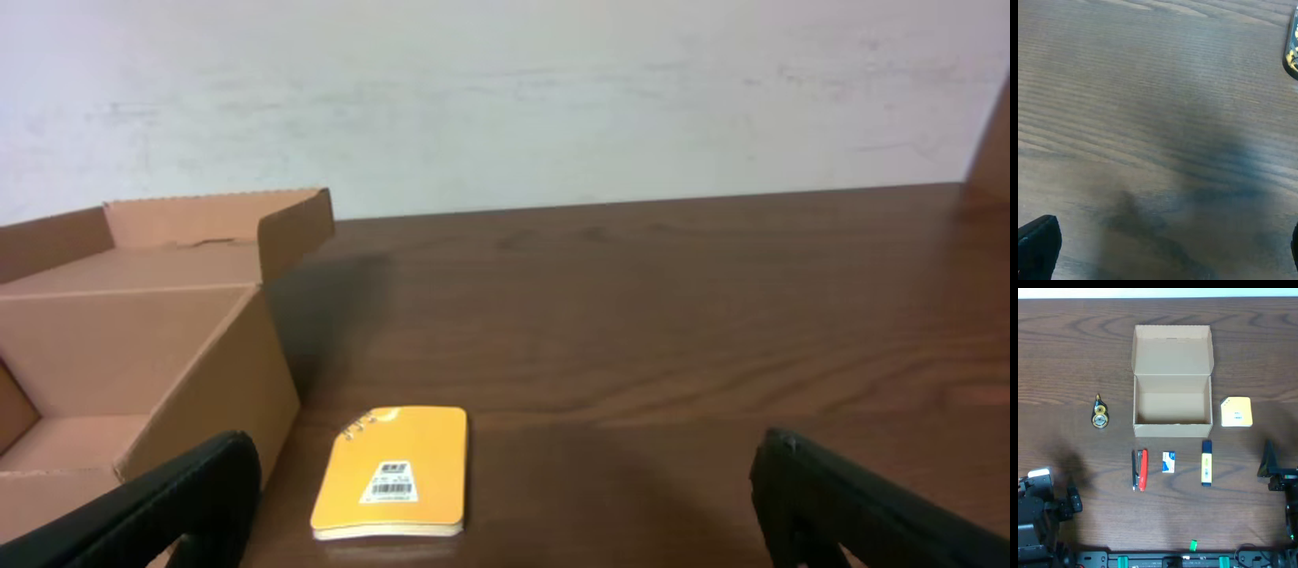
how far apart the surface at (1219, 104) and the surface at (1101, 55)
Roughly is fine. Spell it out.
Twelve centimetres
which one closer to camera, the surface at (1290, 11) or the surface at (1214, 95)?
The surface at (1214, 95)
Say the depth of the surface at (1066, 28). Roughly is fine. Spell it out.
Twenty-seven centimetres
What depth would a depth sensor at the camera report for the surface at (1121, 240)? Roughly is fine. Spell it out.
Seventeen centimetres
Estimate how far the surface at (1066, 28) lies from the surface at (1121, 240) in the physical scene. Roughly is fine. Spell it out.
Twenty-two centimetres
Find the depth of the surface at (1231, 252). Roughly is fine. Spell it out.
Sixteen centimetres
